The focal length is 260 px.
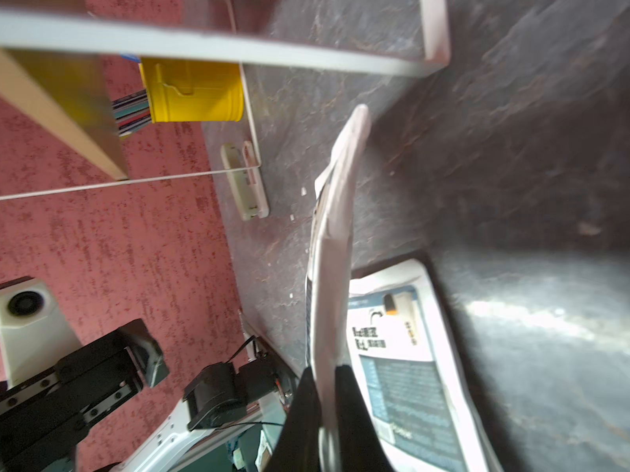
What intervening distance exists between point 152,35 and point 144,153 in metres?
0.77

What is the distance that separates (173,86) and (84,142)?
220 millimetres

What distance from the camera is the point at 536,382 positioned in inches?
4.58

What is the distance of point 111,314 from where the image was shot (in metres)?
0.67

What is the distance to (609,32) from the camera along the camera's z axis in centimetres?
7.6

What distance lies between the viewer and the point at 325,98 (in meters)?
0.21

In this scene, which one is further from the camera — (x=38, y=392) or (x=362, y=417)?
(x=38, y=392)

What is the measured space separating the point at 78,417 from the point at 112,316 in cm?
51.3

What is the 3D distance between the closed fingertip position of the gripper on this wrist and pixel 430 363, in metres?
0.08

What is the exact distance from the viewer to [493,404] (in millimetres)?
139

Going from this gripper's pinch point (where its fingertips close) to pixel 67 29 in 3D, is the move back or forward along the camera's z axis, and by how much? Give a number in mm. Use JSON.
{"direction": "back", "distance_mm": 34}

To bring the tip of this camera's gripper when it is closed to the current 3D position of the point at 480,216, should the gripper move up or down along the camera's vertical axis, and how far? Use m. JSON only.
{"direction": "up", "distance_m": 0.058}

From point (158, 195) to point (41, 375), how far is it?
54.2 centimetres

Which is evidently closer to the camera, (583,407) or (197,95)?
(583,407)

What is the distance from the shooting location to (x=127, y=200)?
0.69 metres

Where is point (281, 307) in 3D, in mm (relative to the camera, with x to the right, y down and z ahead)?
(-53, 107, 430)

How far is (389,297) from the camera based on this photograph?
0.560ft

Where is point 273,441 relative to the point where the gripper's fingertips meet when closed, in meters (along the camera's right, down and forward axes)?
(-0.113, 0.463, 0.625)

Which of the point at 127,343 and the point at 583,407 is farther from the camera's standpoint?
the point at 127,343

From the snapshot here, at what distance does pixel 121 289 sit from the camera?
2.232 ft

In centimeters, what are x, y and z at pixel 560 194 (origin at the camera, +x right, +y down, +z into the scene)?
(9.2, -1.4, 9.5)

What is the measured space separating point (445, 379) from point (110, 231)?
30.83 inches

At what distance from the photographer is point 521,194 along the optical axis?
10.6 centimetres

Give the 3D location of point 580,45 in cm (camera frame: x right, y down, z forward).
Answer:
(8.7, -5.8, 8.2)

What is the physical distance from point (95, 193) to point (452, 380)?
81.2 cm

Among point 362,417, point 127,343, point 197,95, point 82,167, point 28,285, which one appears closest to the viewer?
point 362,417

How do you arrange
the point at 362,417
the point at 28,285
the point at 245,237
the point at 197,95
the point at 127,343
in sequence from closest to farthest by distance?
1. the point at 362,417
2. the point at 28,285
3. the point at 127,343
4. the point at 197,95
5. the point at 245,237
